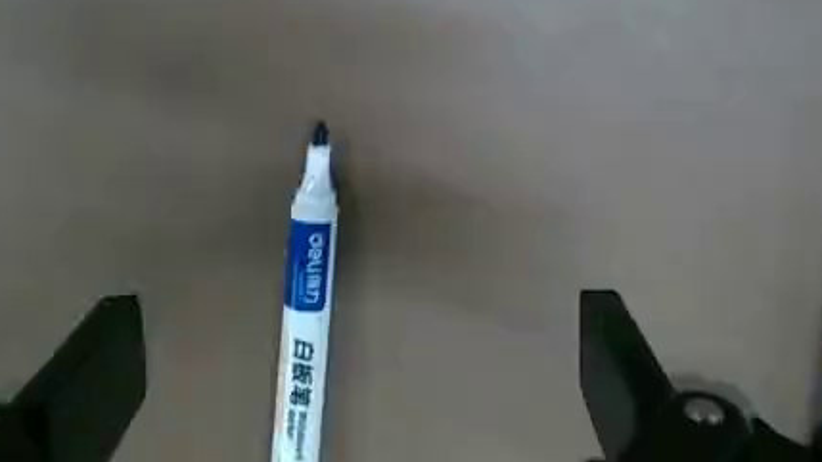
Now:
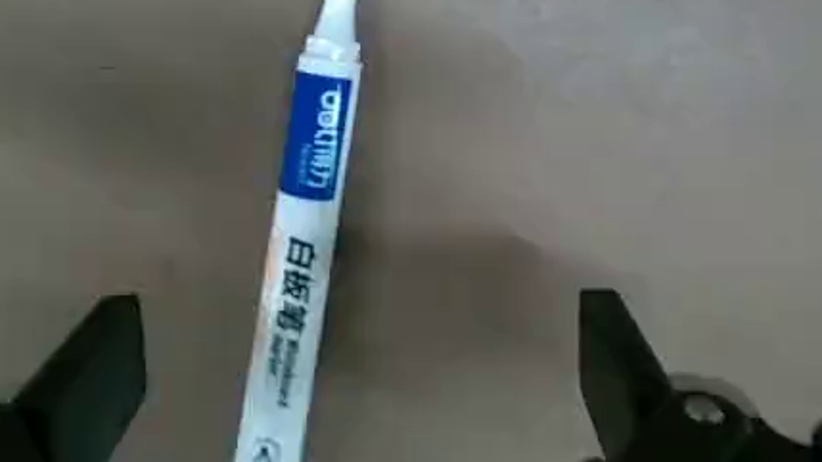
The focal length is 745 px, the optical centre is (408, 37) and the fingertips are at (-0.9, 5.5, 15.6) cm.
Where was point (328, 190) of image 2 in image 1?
[320, 303]
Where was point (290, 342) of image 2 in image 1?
[301, 413]
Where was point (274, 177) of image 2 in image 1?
[281, 292]
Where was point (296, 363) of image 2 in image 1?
[306, 427]
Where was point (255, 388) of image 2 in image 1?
[278, 447]
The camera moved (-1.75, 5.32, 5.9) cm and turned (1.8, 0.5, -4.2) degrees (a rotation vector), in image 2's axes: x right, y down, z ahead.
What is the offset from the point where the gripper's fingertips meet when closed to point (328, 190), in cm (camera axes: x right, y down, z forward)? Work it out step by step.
Match in image 1: (320, 303)
Lens distortion: small
With the camera's turn undone = (320, 303) rotated by (-1.8, -0.5, 4.2) degrees = (292, 322)
Shift in y = 322 - 190 = 132 px
Pixels from centre = 322 - 37 = 285 px
Depth = (focal length × move down - pixels from centre × move ahead) / shift = (745 × 5.32 - 285 × 5.9) / 132 = (3963.4 - 1681.5) / 132 = 2281.9 / 132 = 17.3 cm
Right of the camera = (x - centre x) × depth / focal length = (328 - 408) × 17.3 / 745 = -1.9 cm
Down from the camera = (y - centre y) × depth / focal length = (190 - 37) × 17.3 / 745 = 3.6 cm
From the fingertips = (right, down, depth) - fingertips = (-1.9, 3.6, 17.3) - (-0.9, 5.5, 15.6) = (-1.0, -1.9, 1.7) cm
Is that point where the fingertips would close? no
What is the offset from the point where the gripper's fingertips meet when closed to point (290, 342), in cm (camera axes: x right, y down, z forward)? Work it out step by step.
Match in image 1: (301, 413)
Lens distortion: small
With the camera's turn undone = (301, 413) rotated by (-1.8, -0.5, 4.2) degrees = (264, 434)
Shift in y = 434 - 342 = 92 px
Pixels from centre = 434 - 37 = 397 px
Depth = (focal length × move down - pixels from centre × move ahead) / shift = (745 × 5.32 - 397 × 5.9) / 92 = (3963.4 - 2342.3) / 92 = 1621.1 / 92 = 17.6 cm
Right of the camera = (x - centre x) × depth / focal length = (290 - 408) × 17.6 / 745 = -2.8 cm
Down from the camera = (y - centre y) × depth / focal length = (342 - 37) × 17.6 / 745 = 7.2 cm
From the fingertips = (right, down, depth) - fingertips = (-2.8, 7.2, 17.6) - (-0.9, 5.5, 15.6) = (-1.9, 1.7, 2.0) cm
Is that point where the fingertips would close? no
